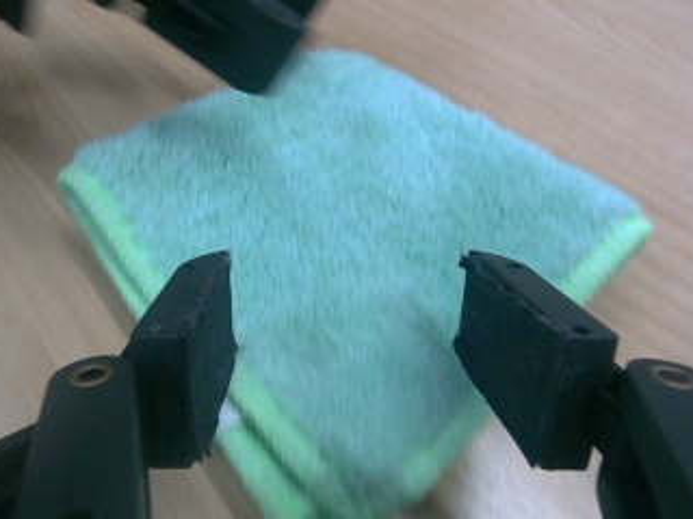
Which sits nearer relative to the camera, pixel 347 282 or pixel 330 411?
pixel 330 411

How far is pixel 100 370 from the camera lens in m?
0.062

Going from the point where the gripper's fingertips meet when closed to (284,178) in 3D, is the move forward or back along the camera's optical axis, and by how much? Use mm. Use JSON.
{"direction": "forward", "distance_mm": 30}

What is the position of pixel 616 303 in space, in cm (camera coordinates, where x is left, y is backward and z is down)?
(-7.8, -14.3, 1.3)

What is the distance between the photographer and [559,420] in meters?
0.073

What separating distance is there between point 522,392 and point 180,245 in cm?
8.6

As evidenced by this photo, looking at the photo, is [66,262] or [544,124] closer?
[66,262]

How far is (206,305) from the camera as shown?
7.5 cm

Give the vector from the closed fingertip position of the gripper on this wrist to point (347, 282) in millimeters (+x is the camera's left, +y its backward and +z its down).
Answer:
(-1, -2, -1)

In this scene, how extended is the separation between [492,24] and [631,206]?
0.149 metres

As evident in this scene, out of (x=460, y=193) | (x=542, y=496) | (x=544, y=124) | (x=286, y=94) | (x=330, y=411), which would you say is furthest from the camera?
(x=544, y=124)

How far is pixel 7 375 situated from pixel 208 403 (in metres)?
0.090

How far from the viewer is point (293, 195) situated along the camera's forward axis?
138mm

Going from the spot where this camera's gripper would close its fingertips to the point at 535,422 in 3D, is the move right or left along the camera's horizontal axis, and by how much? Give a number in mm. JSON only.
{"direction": "right", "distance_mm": 30}

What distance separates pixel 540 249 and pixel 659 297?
5.4 centimetres

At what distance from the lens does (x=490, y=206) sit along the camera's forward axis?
0.131 metres

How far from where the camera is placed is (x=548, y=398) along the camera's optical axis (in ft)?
0.239

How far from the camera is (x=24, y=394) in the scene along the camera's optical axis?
0.122 meters

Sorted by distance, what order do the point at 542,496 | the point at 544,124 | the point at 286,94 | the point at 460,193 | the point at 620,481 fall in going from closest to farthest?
the point at 620,481, the point at 542,496, the point at 460,193, the point at 286,94, the point at 544,124

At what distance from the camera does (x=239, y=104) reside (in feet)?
0.530

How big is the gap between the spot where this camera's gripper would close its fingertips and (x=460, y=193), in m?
0.048

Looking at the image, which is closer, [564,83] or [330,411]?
[330,411]

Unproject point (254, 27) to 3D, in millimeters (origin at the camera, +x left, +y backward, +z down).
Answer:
(23, -114, -57)

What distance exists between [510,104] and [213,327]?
6.51 inches

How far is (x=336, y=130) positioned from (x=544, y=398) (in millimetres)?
112

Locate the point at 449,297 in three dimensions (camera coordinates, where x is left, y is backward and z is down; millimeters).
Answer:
(-23, -111, 9)

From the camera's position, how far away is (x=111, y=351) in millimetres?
129
